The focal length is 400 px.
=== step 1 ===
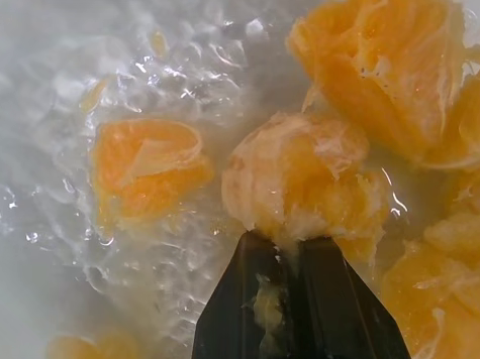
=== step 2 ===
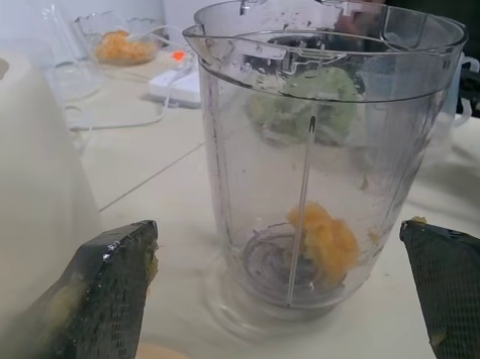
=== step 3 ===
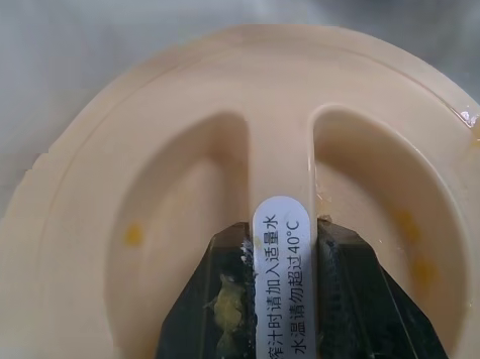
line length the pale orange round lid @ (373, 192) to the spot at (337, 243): 49 millimeters.
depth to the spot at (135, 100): 112 millimeters.
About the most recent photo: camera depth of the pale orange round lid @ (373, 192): 121 millimeters.
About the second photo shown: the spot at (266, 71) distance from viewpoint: 162 millimeters.
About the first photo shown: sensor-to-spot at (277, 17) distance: 109 millimeters.
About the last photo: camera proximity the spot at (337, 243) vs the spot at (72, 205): The spot at (337, 243).
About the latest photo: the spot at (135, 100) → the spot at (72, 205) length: 34 millimeters.
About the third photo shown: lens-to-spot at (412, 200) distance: 113 millimeters.
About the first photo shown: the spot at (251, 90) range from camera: 109 millimeters.
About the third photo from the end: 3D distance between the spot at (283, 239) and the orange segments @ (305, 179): 13 millimeters.
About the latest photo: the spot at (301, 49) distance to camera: 119 millimeters.
